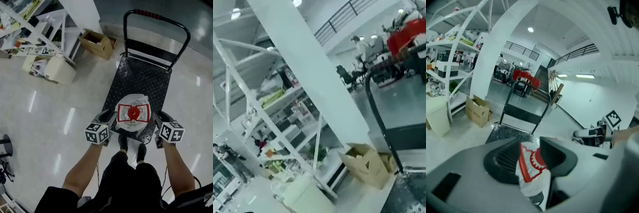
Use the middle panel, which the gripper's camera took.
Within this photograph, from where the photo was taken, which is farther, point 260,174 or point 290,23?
point 260,174

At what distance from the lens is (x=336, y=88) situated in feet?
4.302

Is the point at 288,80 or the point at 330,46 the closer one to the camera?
the point at 288,80

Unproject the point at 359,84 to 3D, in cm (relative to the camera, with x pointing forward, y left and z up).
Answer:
(623.7, -167.9, 99.5)

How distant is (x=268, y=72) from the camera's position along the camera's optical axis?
187.4 centimetres

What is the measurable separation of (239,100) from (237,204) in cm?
332.8

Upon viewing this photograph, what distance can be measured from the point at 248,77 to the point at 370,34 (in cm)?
742.9

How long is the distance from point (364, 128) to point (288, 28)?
3.631ft

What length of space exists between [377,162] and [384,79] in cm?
251.5

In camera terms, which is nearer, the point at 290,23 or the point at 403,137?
the point at 403,137

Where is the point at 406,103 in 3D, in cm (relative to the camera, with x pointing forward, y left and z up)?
(154.6, -101.9, 7.9)

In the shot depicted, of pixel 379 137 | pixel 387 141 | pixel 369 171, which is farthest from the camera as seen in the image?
pixel 379 137

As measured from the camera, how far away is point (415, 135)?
55.7 centimetres

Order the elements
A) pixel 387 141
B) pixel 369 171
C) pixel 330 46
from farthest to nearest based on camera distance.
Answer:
pixel 330 46 > pixel 369 171 > pixel 387 141

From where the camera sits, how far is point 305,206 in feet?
3.325

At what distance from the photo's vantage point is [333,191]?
1.246 meters

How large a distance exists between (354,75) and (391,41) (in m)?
4.885

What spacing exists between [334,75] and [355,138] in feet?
1.977

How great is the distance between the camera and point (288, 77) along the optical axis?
148.0 cm

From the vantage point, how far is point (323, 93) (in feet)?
4.227

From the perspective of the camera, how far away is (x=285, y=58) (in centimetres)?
131.7

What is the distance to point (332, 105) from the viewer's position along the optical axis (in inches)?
50.96

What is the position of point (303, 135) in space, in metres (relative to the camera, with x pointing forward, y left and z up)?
(1.367, 0.156, -0.260)
